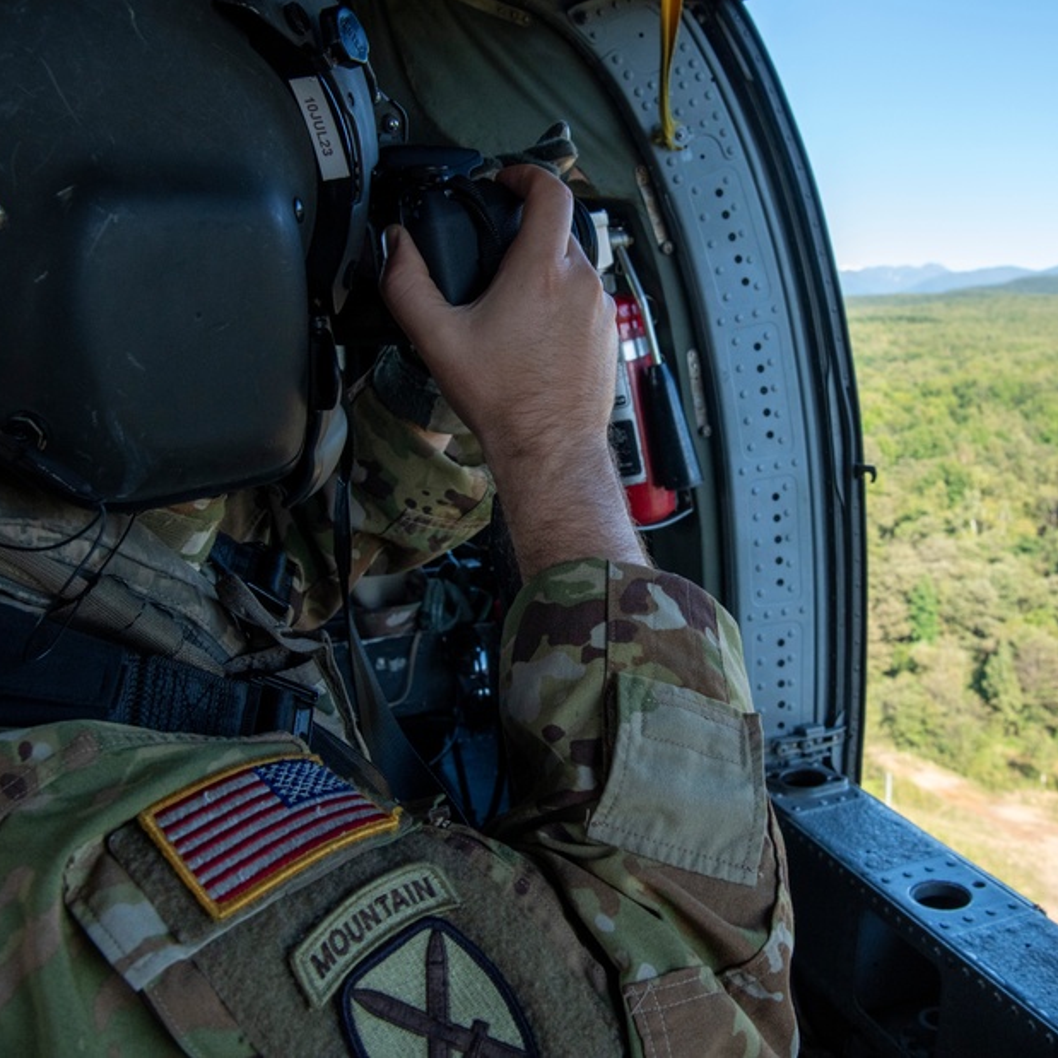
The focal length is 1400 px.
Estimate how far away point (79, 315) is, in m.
0.69
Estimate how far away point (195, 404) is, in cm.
73.8
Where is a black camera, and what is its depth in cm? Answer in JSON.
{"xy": [453, 216], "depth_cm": 83.5}
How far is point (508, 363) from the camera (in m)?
0.82
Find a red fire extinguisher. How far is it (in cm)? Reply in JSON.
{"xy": [646, 409], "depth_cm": 150.7}
